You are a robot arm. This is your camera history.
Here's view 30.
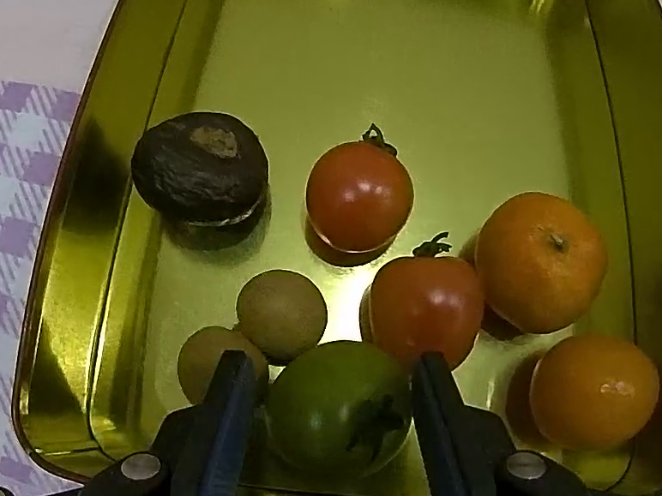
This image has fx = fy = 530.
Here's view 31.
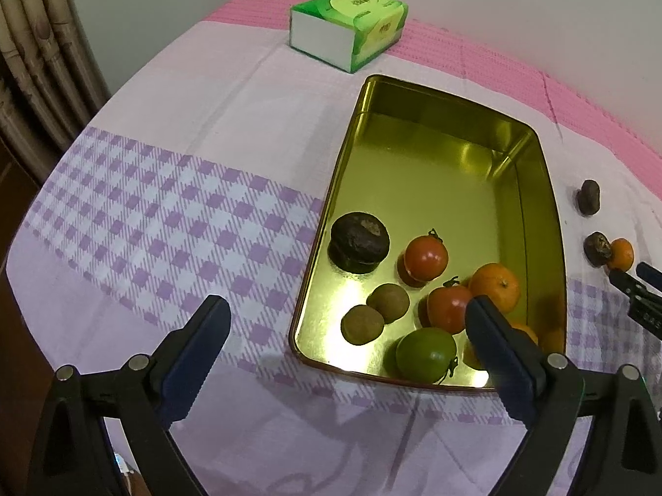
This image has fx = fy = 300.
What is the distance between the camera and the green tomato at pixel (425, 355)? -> 0.153 m.
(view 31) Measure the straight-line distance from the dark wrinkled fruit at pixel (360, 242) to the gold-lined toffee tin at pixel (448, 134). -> 0.167 m.
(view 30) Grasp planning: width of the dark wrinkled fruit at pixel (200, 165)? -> 0.039 m.
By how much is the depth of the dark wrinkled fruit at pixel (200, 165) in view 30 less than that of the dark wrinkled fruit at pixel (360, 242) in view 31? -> 0.045 m.
